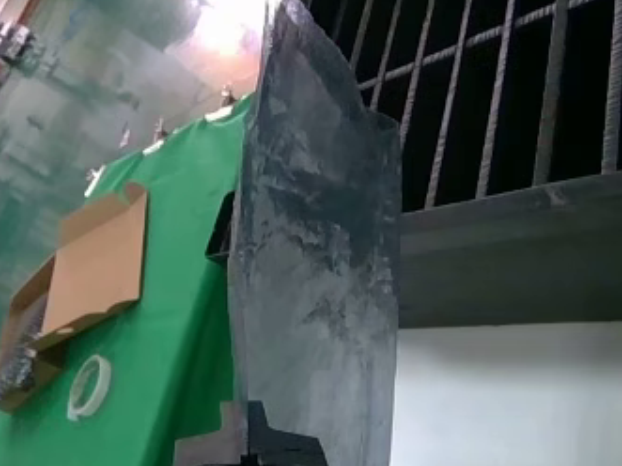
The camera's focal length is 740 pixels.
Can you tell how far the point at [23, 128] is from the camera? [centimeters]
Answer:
About 586.4 cm
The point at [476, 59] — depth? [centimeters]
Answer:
About 52.7 cm
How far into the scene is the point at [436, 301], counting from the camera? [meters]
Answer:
About 0.560 m
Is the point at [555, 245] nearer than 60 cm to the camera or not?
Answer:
Yes
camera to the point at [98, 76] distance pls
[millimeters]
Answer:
About 4895 mm
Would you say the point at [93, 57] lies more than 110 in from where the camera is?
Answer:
Yes
